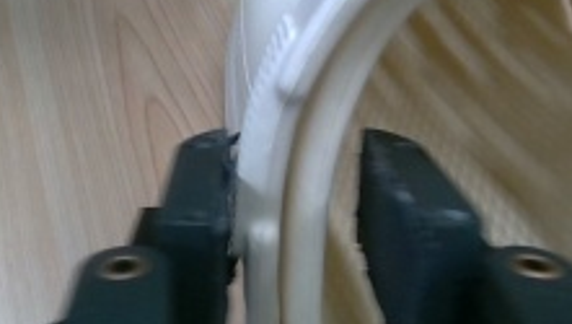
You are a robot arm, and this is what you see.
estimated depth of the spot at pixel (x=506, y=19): 7.3 in
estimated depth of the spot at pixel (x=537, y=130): 6.9 in
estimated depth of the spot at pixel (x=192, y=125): 7.8 in
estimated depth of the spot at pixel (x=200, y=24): 8.7 in
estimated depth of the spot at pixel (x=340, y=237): 6.7 in
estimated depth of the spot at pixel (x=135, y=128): 7.9 in
